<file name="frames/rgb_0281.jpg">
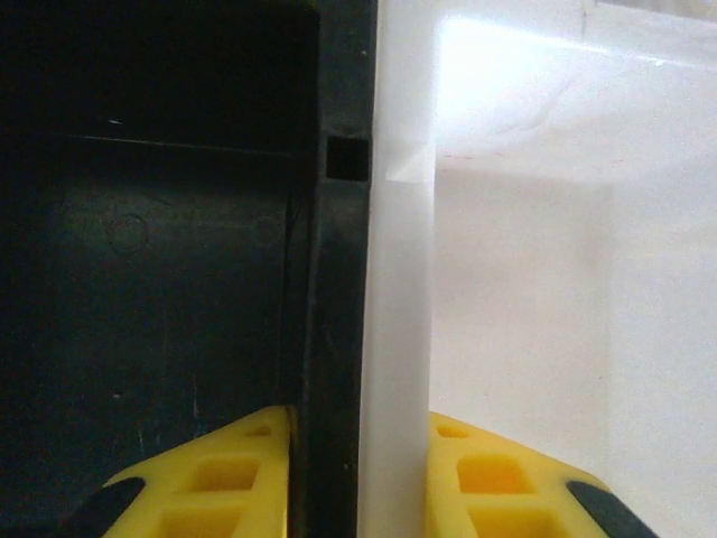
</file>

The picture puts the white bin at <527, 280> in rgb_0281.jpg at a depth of 168 millimetres.
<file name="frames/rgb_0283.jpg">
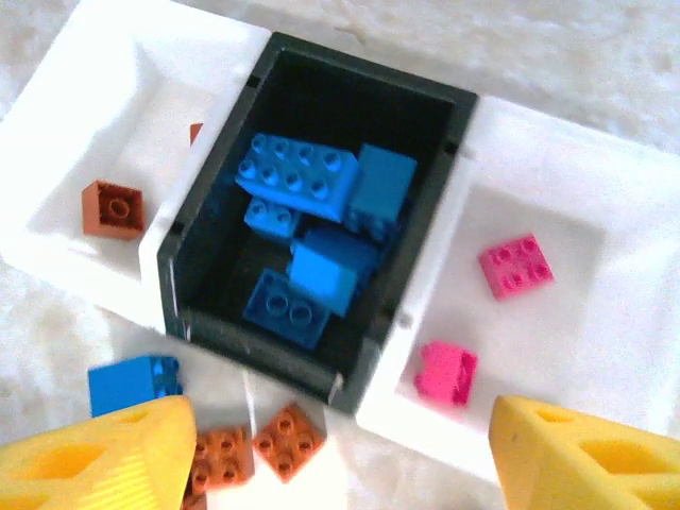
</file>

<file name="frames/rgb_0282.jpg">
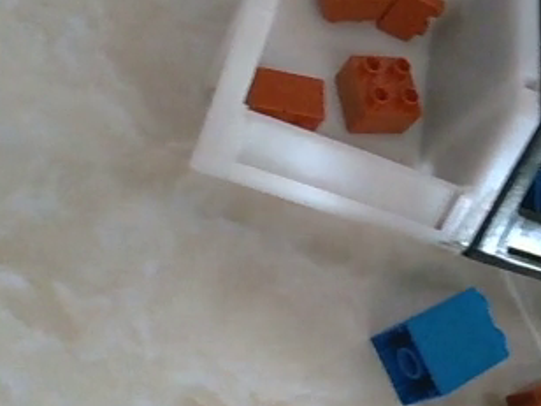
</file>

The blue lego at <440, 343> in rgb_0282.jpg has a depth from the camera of 266 millimetres.
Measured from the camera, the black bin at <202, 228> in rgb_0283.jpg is 221 millimetres away.
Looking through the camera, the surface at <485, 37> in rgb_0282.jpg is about 311 millimetres away.
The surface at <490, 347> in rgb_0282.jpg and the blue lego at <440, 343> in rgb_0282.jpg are 24 millimetres apart.
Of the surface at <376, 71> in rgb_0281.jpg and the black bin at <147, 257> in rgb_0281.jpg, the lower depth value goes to the surface at <376, 71> in rgb_0281.jpg.
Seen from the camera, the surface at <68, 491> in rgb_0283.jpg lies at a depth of 56 millimetres.
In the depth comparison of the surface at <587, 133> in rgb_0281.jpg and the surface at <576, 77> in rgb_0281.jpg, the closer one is the surface at <576, 77> in rgb_0281.jpg.
